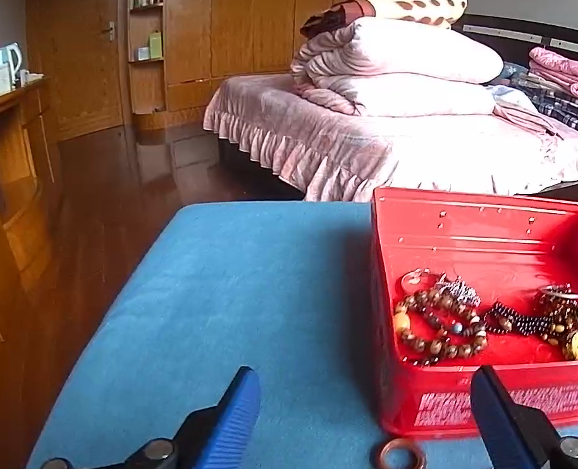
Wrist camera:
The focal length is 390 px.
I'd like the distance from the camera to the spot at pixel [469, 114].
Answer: 127.1 centimeters.
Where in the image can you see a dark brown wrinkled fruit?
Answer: I can't tell, because I don't see any dark brown wrinkled fruit.
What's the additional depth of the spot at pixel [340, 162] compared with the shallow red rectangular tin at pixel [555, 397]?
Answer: Something like 91.5 centimeters.
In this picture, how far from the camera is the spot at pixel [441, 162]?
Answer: It's about 98.8 centimeters away.
